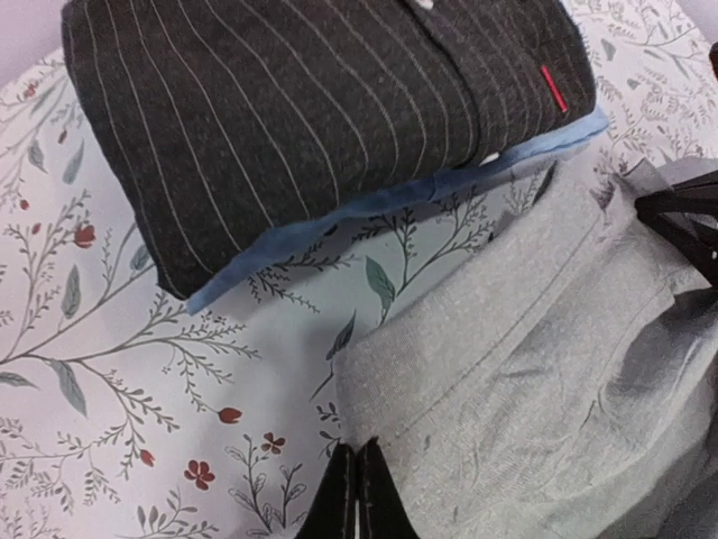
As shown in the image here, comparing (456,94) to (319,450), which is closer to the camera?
(456,94)

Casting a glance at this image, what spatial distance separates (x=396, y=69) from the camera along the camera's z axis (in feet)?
0.393

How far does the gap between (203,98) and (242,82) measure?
0.57 inches

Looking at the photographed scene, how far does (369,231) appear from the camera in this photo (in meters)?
0.204

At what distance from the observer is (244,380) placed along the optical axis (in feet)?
0.601

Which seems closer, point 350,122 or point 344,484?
point 344,484

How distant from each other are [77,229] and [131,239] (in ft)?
0.133

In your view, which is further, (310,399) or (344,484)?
(310,399)

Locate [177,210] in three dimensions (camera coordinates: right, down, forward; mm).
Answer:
(-54, -17, 108)

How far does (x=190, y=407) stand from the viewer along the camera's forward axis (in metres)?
0.177

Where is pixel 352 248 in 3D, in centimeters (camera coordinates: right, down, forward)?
(-0.1, -0.8, 20.1)

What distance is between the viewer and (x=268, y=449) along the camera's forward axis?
17.8 cm

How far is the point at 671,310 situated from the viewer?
191 millimetres

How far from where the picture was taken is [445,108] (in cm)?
12.4

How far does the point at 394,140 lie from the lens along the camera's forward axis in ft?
0.381

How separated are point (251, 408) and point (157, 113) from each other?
0.469 feet

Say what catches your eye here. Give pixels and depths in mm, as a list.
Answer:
- folded light blue shirt [370,208]: 162 mm
- folded black pinstriped shirt [303,101]: 114 mm

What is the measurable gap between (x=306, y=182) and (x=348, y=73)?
41mm
